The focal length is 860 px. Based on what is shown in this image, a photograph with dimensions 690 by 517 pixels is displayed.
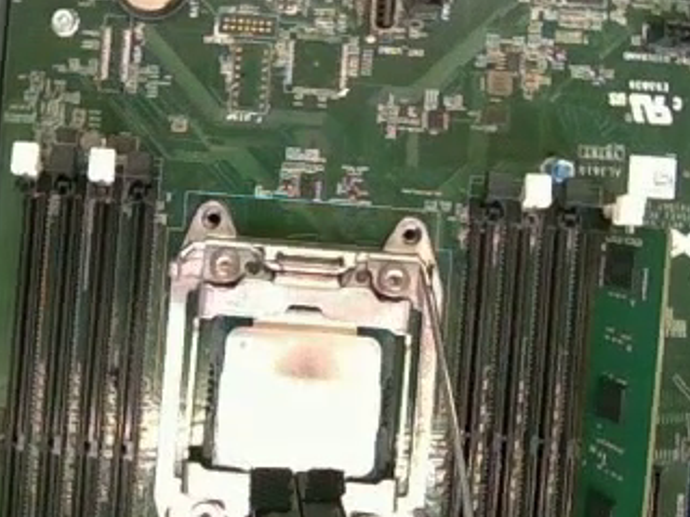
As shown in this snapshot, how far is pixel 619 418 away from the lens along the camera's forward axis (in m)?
0.23

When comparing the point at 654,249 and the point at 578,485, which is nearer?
the point at 654,249

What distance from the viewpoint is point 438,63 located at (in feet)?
0.79

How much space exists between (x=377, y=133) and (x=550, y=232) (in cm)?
5.4

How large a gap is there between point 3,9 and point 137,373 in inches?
4.29

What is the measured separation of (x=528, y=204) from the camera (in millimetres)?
230

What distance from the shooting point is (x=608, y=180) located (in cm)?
24.9

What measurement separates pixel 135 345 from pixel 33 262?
36 mm

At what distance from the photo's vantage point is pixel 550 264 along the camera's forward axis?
24.4cm

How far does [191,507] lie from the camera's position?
242 millimetres

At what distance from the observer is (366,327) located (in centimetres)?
23.8

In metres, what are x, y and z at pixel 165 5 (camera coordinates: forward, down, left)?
(0.229, -0.070, 0.050)

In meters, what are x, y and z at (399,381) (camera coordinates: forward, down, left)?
(0.242, 0.033, -0.014)

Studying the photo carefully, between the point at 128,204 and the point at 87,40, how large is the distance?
1.89 inches

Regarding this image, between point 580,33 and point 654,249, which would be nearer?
point 654,249

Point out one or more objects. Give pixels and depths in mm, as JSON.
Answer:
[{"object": "cpu cover", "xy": [204, 295], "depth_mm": 235}]

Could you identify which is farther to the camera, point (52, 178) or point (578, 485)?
point (578, 485)

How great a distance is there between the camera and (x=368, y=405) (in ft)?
0.79
